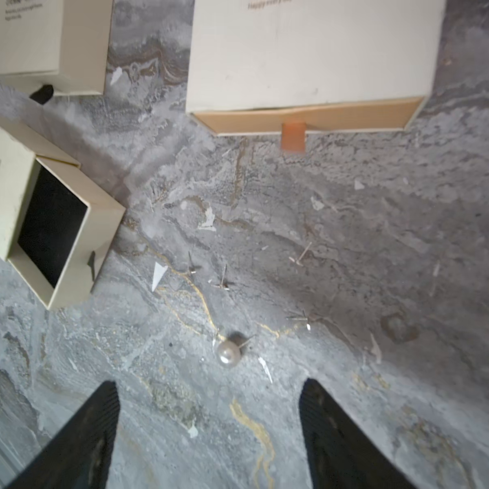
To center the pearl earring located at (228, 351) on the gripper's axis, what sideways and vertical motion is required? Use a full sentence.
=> The in-plane displacement from the gripper axis to the pearl earring located at (228, 351) amounts to 0.9 cm right and 3.0 cm down.
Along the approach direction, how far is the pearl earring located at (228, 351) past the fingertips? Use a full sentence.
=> The forward offset of the pearl earring located at (228, 351) from the gripper's fingertips along the gripper's axis is 4.7 cm.
